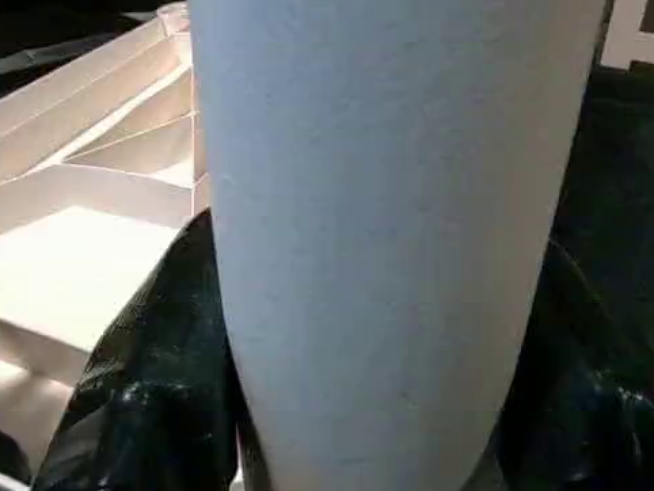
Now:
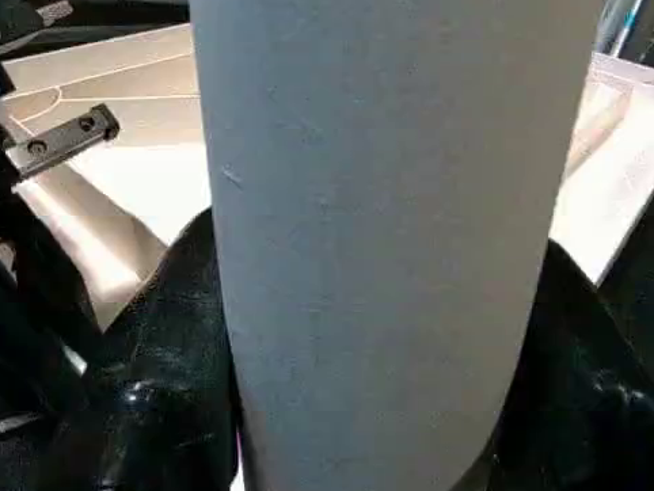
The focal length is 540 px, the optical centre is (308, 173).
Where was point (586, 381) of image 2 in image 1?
on the gripper
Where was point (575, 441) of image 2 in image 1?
on the gripper
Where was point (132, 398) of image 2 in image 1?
on the gripper
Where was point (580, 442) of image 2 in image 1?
on the gripper
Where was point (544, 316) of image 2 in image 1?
on the gripper
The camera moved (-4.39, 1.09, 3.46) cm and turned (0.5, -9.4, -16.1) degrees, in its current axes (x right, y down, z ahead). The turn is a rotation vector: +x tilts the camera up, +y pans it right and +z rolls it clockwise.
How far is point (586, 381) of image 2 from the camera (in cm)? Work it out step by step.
Same point in image 1: it moves with the camera, so can't triangulate
Depth: about 6.3 cm
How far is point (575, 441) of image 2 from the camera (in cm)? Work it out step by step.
Same point in image 1: it moves with the camera, so can't triangulate
Depth: about 6.5 cm
